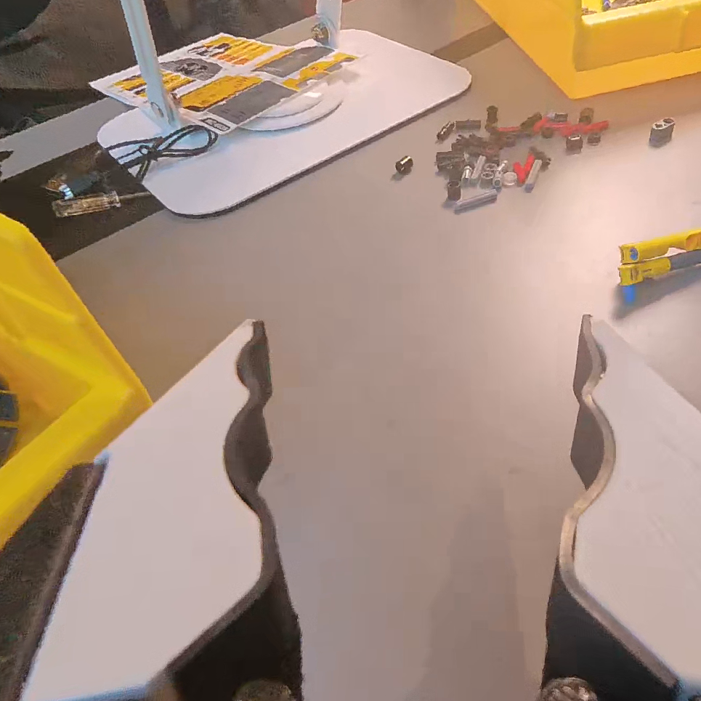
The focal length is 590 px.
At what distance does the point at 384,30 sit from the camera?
0.50 metres

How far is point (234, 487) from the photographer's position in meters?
0.09

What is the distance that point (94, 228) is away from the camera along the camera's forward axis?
36.3 cm

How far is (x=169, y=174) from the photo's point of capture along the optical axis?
0.38 meters

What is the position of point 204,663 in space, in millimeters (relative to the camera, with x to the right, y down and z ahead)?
(-15, 34, 65)

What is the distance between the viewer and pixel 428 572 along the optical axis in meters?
0.18

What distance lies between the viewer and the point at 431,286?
0.901 feet

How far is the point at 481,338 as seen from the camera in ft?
0.81

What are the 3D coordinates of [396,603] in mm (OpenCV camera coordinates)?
(17, 79, 178)

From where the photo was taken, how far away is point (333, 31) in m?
0.45

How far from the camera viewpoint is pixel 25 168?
16.95 inches

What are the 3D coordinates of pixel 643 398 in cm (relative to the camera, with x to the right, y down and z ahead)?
(5.4, 0.9, 9.8)
